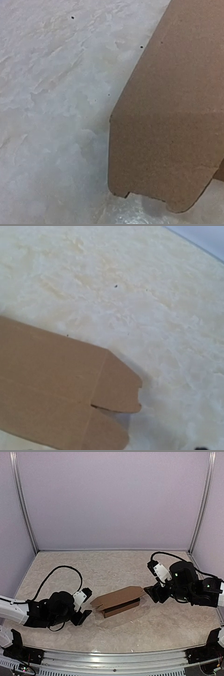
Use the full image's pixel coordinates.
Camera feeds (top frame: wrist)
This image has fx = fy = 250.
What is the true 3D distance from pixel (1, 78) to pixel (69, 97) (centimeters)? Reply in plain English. Between pixel (1, 78) and pixel (69, 97), the distance is 11.9 cm.
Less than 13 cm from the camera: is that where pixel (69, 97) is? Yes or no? No.
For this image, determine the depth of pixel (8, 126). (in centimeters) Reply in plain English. Pixel (8, 126) is at a depth of 25.9 cm.
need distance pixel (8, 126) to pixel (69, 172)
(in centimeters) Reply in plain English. The distance separating pixel (8, 126) and pixel (69, 172) is roughly 9.9 cm.
